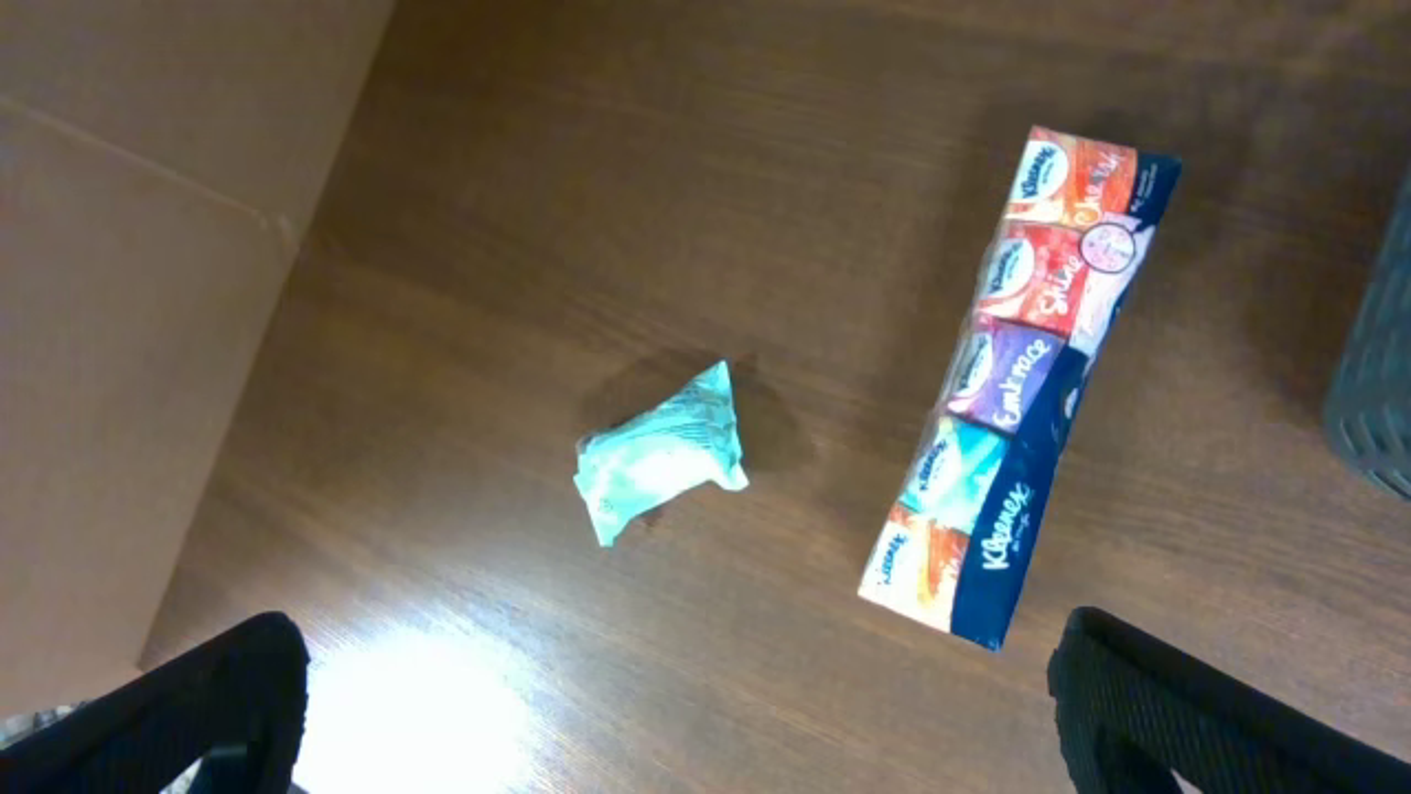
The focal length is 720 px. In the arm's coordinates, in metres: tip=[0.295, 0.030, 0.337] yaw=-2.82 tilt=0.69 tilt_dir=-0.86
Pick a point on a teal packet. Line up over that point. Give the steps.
Teal packet: pixel (669, 451)
Where the gripper would land: (874, 558)
Gap right in the image ≈ -0.119 m
Gap up in the image ≈ 0.060 m
Image right, in the arm's axes = (cos(yaw), sin(yaw)) = (cos(-2.82), sin(-2.82)) = (-0.949, -0.316)
Image up, in the arm's axes = (-sin(yaw), cos(yaw)) = (0.316, -0.949)
Move = gap right × image right + gap up × image up = -0.119 × (-0.949, -0.316) + 0.060 × (0.316, -0.949) = (0.132, -0.019) m
Goal = tip + move = (0.295, 0.030) + (0.132, -0.019) = (0.427, 0.011) m
Distance to move = √(0.132² + (-0.019)²) = 0.133 m
Lined up to begin with (within 0.02 m)? 0.133 ≥ 0.02, so no
